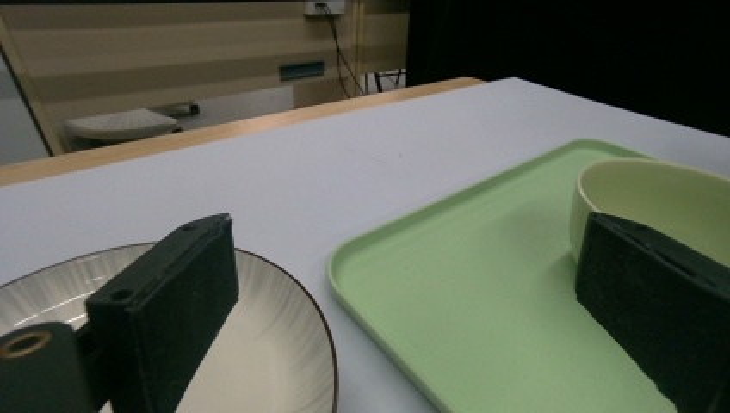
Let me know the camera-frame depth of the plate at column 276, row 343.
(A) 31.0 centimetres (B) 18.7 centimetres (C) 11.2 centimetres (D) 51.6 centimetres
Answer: B
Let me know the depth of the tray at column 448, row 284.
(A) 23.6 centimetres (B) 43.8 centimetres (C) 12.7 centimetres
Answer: A
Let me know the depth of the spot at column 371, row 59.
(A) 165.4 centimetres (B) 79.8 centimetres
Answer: A
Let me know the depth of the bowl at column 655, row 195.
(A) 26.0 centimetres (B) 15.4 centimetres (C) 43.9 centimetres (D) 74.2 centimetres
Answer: A
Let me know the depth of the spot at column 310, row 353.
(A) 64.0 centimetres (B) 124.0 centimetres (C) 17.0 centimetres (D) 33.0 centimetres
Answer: C
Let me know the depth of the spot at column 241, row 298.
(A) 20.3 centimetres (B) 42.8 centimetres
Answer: A
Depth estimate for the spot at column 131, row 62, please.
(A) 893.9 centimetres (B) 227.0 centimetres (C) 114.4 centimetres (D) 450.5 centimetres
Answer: C
